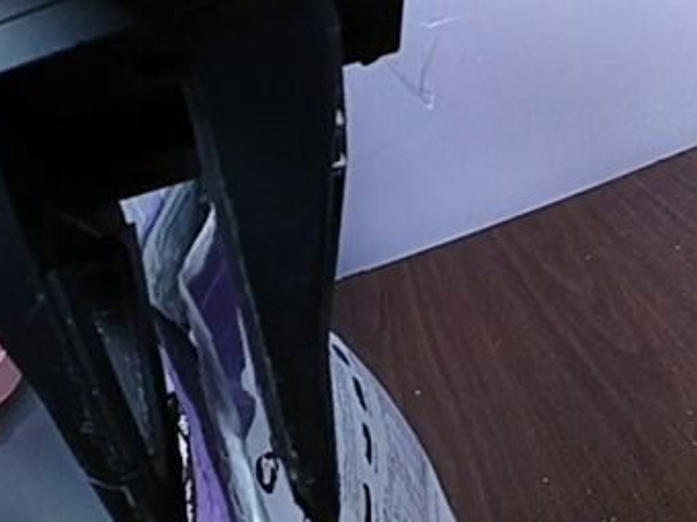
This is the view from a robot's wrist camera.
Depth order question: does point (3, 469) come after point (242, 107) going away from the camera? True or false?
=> true
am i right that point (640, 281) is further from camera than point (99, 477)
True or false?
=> true
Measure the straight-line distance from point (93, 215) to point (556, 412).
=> about 44.1 cm
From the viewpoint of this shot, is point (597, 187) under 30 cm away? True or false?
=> false
